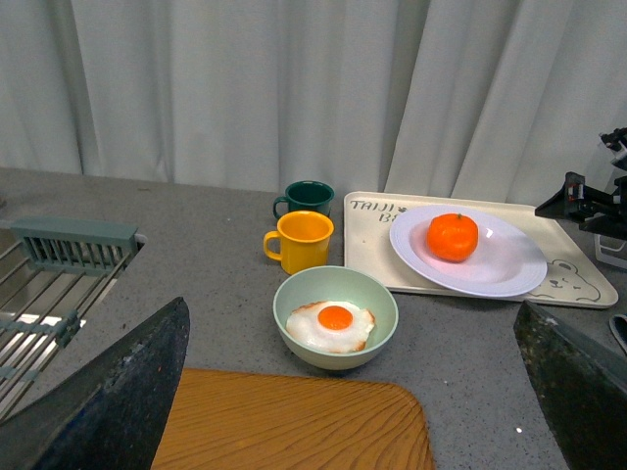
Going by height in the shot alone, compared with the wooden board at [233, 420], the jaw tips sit higher.
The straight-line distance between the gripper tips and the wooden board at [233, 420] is 300 millimetres.
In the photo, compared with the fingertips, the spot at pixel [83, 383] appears lower.
